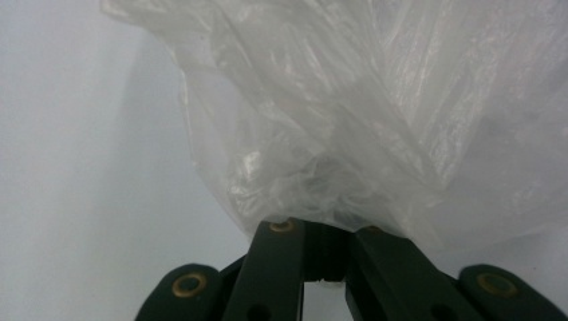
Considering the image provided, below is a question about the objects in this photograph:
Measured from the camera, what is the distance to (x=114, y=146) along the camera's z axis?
133 millimetres

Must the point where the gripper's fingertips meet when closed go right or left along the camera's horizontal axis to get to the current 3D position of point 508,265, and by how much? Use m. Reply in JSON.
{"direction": "right", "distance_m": 0.058}

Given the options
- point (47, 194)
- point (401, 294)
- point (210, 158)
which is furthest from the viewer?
point (47, 194)

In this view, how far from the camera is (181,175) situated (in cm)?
12.7

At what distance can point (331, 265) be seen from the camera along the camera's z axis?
0.255 ft

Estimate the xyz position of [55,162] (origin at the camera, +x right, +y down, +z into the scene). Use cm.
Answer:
(-10.9, 0.1, 13.7)

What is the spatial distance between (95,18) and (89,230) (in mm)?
101

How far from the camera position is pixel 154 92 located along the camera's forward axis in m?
0.130

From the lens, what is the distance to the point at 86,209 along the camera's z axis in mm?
133

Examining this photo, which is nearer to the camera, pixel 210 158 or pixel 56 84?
pixel 210 158

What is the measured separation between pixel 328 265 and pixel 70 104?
0.458 ft

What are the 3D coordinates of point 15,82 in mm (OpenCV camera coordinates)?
(-133, -39, 143)

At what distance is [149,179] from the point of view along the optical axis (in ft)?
0.424

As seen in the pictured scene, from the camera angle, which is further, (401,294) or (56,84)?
(56,84)

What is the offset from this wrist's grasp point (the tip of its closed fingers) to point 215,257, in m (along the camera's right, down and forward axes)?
(-0.039, 0.034, 0.010)

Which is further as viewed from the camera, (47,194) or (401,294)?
(47,194)

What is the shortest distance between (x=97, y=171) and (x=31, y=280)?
6.0cm

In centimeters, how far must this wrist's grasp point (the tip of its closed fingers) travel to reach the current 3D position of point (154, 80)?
7.9

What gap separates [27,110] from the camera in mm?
141

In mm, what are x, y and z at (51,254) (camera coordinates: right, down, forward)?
(-109, 44, 135)

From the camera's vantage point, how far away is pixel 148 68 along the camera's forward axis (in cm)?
12.8

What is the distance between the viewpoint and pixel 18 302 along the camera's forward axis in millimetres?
135

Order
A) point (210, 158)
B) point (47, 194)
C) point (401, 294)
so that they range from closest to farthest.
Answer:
point (401, 294)
point (210, 158)
point (47, 194)

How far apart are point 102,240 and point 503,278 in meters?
0.147

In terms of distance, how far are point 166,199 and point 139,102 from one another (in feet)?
0.152

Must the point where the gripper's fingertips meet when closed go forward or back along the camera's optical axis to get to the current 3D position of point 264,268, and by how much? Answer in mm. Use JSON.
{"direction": "back", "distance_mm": 55}
